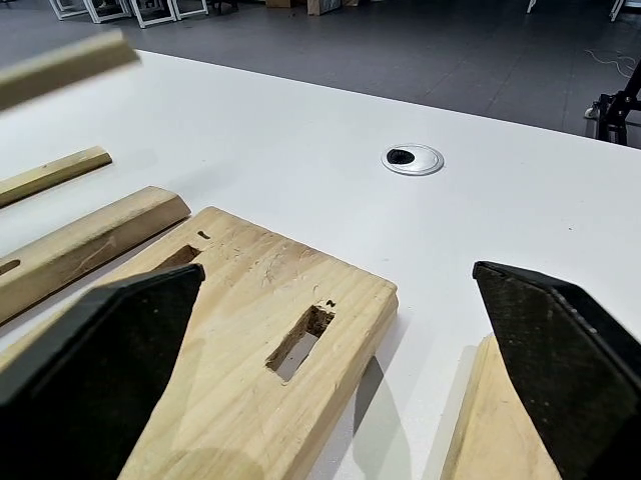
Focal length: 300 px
Farther one, point [418, 341] or point [407, 159]?
Point [407, 159]
Quick one: depth of point [543, 383]?
About 0.067m
How far is point [313, 262] from where the picture was taken?
About 0.165m
Which one is closer up, point [312, 97] or point [196, 340]?
Point [196, 340]
